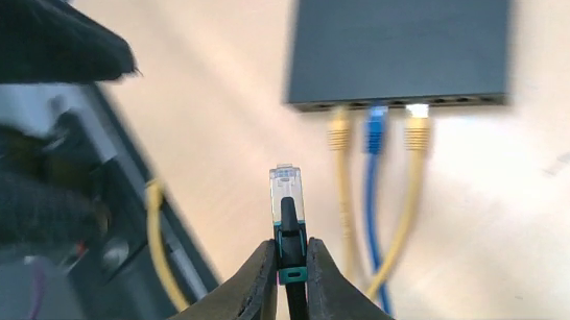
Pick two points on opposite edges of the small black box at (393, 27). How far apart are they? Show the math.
True span ~ 15.2 cm
Edges: (294, 31), (509, 24)
Span in pixels = sqrt((509 - 294)**2 + (31 - 24)**2) = 215 px
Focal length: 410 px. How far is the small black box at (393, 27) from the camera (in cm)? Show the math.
Depth = focal length * true span / span in pixels = 410 * 15.2 / 215 = 29.0 cm
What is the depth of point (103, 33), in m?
0.12
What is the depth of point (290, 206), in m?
0.15
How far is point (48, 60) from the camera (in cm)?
12.4
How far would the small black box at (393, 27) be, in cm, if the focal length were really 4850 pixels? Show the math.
Depth = focal length * true span / span in pixels = 4850 * 15.2 / 215 = 342.9 cm
